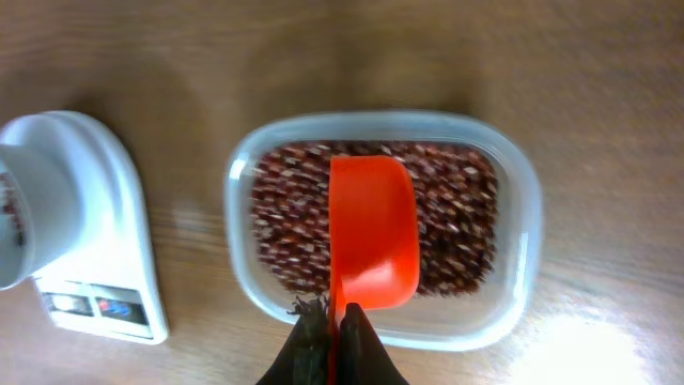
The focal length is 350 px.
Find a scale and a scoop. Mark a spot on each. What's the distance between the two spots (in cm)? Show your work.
Scale: at (96, 285), depth ≈ 33.4 cm
Scoop: at (371, 198), depth ≈ 11.8 cm
Gap across the image ≈ 26.2 cm
Depth gap = 33.4 - 11.8 = 21.6 cm
Distance = √(gap across the image² + depth gap²) = √(26.2² + 21.6²) = 34.0 cm
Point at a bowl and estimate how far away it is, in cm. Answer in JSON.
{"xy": [454, 324], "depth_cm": 18.1}
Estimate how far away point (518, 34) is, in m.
0.203
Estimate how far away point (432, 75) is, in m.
0.223
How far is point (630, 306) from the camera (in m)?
0.211
